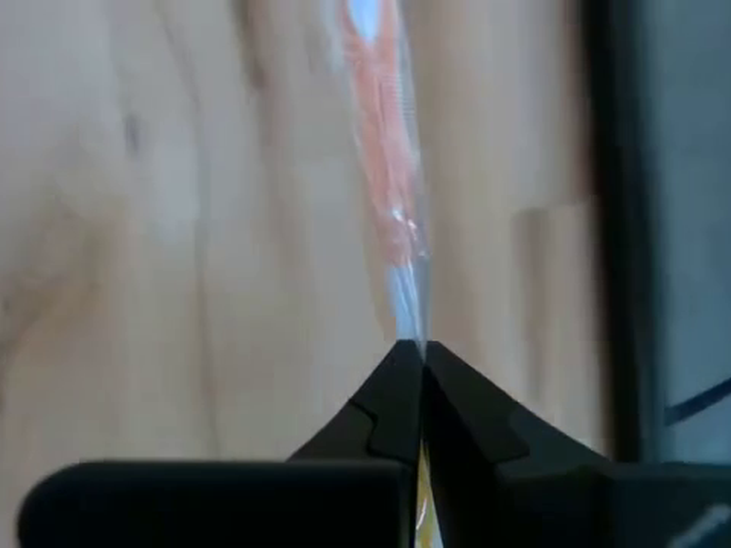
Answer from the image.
Comparing how far the orange-handled wrapped toothbrush @ 383,168 and the spot at 105,151 are from the camera, the nearer is the spot at 105,151.
Comparing how far the spot at 31,338 and the spot at 323,134 are from the camera, the nearer is the spot at 31,338.
Comparing how far the spot at 201,417 and the spot at 590,244 are from the camera, the nearer is the spot at 201,417.
Relative to the camera, the spot at 510,288 sits at a depth of 19.4 centimetres.
The spot at 465,311 sits 18.3 centimetres from the camera.
